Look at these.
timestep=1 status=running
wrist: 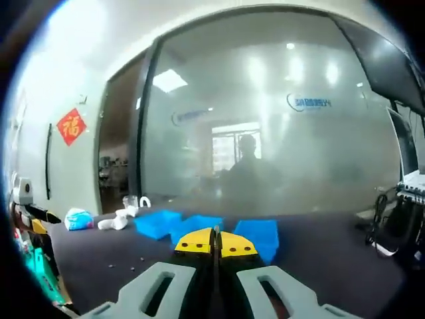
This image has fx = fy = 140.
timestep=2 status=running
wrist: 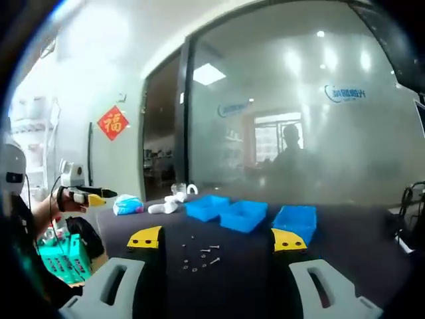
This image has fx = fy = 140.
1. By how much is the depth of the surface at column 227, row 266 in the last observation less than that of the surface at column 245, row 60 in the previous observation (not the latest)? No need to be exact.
16 inches.
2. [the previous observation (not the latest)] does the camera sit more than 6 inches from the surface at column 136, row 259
Yes.
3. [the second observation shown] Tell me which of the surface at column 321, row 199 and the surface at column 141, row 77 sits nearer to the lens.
The surface at column 321, row 199.
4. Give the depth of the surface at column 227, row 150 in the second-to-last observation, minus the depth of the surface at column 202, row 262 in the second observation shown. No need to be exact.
17 inches.
